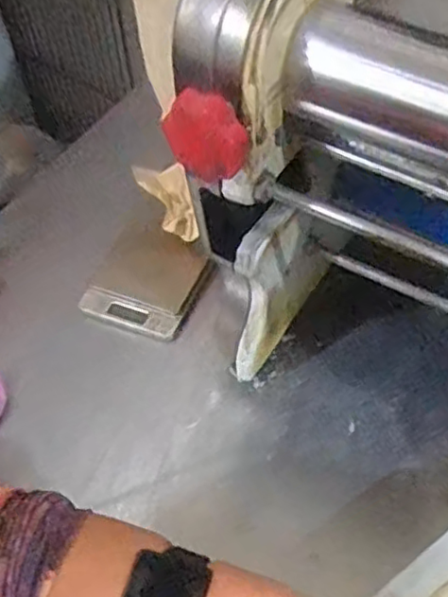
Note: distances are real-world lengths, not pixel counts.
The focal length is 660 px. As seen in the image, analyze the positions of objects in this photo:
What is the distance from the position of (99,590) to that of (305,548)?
278 millimetres

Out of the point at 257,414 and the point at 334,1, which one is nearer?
the point at 334,1

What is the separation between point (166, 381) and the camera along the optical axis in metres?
0.615

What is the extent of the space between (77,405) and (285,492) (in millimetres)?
212

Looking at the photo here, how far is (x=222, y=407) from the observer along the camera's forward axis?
0.594 meters

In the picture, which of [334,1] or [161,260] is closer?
[334,1]

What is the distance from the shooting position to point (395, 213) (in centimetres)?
58.4

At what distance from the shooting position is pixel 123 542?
301 mm

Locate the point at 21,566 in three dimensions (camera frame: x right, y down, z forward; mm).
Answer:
(-90, 118, 276)

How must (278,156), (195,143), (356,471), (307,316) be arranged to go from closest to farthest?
1. (195,143)
2. (278,156)
3. (356,471)
4. (307,316)

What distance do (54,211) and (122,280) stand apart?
0.388ft

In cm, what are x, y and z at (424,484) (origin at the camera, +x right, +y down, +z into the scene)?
(17.1, 15.8, 53.7)

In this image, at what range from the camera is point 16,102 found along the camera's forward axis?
1.433 meters

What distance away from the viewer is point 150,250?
691mm

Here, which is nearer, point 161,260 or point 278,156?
point 278,156

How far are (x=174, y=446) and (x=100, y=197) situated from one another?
29.5 cm

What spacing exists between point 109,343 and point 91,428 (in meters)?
0.096

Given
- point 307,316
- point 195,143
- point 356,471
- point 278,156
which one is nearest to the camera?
point 195,143

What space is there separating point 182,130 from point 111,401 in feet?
1.073

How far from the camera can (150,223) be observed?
70.4cm

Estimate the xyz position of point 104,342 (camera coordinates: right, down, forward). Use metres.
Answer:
(-0.118, 0.045, 0.653)

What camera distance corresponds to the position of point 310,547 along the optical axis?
52.0 centimetres

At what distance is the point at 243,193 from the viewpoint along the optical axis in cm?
41.3
